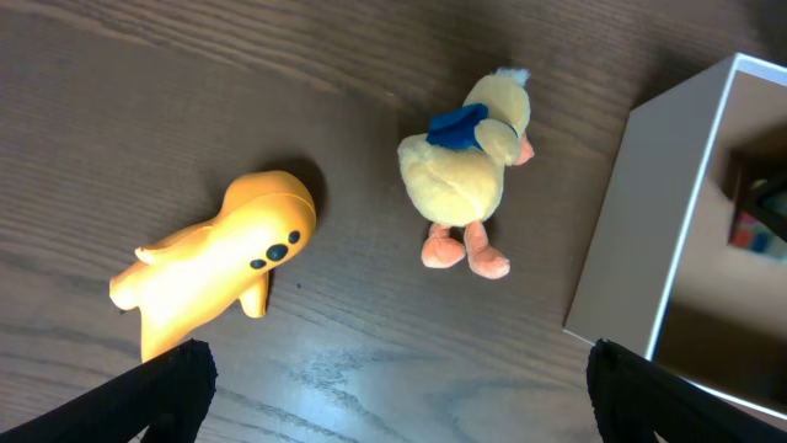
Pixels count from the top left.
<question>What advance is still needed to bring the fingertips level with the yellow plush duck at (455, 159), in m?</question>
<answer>Approximately 0.177 m.</answer>
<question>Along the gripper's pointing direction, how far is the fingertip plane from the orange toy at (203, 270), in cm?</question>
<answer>Approximately 13.6 cm.</answer>
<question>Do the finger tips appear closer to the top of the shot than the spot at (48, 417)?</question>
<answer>Yes.</answer>
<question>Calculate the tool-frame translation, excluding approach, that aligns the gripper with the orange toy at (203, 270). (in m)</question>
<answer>Left 0.119 m and down 0.063 m.</answer>
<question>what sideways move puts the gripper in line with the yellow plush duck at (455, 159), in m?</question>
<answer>Right 0.038 m.</answer>
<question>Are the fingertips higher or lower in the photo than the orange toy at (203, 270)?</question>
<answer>Lower.</answer>
